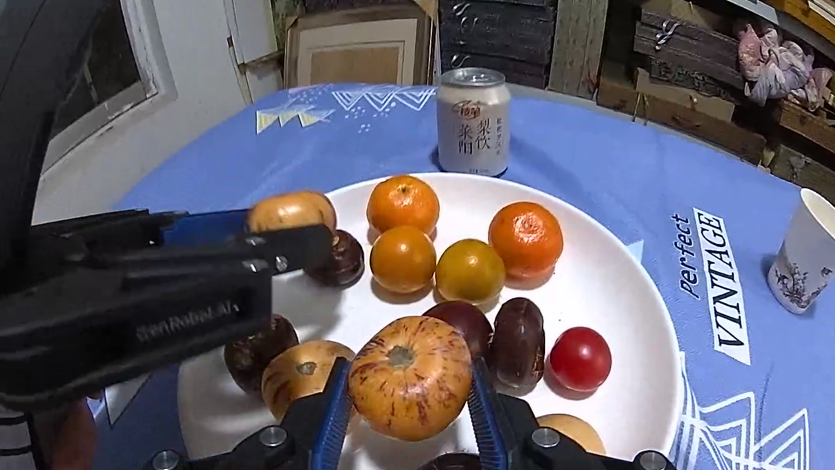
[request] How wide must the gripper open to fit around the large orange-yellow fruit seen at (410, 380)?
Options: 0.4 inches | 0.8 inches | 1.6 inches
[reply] 1.6 inches
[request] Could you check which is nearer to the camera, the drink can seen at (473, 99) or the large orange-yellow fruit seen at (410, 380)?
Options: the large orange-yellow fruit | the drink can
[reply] the large orange-yellow fruit
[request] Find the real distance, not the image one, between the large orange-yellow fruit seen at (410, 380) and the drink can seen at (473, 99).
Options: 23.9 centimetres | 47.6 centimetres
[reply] 23.9 centimetres
